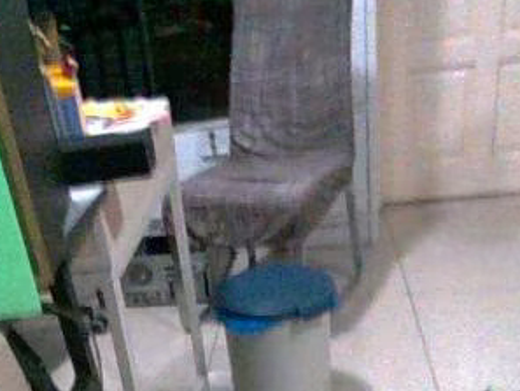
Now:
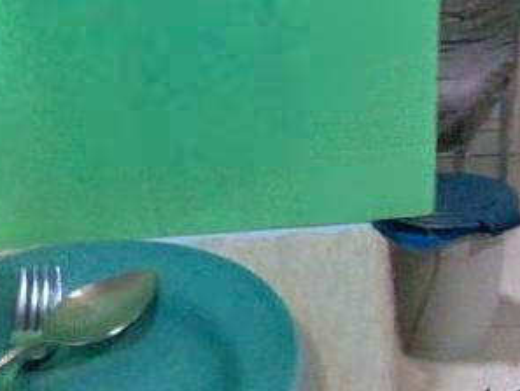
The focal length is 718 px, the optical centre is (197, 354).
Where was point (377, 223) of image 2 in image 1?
[0, 321]
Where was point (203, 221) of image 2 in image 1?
out of view
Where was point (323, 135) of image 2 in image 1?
out of view
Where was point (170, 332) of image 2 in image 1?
out of view
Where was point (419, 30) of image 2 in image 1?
out of view
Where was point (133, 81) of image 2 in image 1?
out of view
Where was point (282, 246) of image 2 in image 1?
out of view
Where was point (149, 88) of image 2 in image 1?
out of view
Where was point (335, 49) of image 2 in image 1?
out of view
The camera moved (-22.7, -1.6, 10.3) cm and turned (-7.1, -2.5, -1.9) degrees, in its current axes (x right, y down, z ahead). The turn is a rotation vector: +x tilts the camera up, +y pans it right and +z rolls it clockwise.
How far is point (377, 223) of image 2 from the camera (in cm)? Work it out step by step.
In image 1: (0, 321)
Lens distortion: small
Corrected for the turn = (0, 321) rotated by (7.1, 2.5, 1.9) degrees = (34, 226)
Parallax in x = 34 − 377 = -343 px
Pixels from centre = 34 − 197 = -163 px
Depth = (focal length × move right − pixels from centre × move ahead) / parallax = (718 × (-22.7) − (-163) × 10.3) / (-343) = (-16298.6 − (-1678.9)) / (-343) = -14619.7 / (-343) = 42.6 cm
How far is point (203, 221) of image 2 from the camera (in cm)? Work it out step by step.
In image 1: out of view, so can't triangulate
Depth by eye ≈ 44.0 cm
